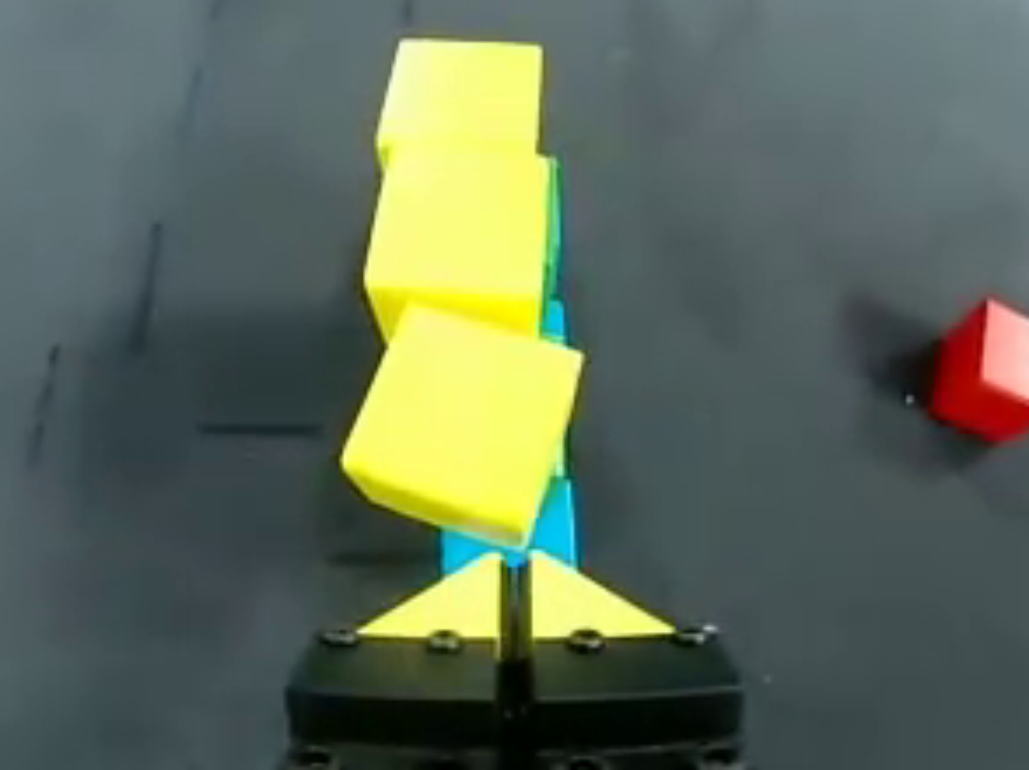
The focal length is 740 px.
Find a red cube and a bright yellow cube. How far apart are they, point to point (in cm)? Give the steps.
Red cube: pixel (995, 362), depth ≈ 18.3 cm
Bright yellow cube: pixel (467, 92), depth ≈ 14.5 cm
Offset across the image ≈ 16.4 cm
Depth offset = 18.3 - 14.5 = 3.8 cm
Distance = √(offset across the image² + depth offset²) = √(16.4² + 3.8²) = 16.8 cm
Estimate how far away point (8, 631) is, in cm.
16.6
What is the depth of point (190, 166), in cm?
24.6
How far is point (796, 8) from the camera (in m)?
0.29
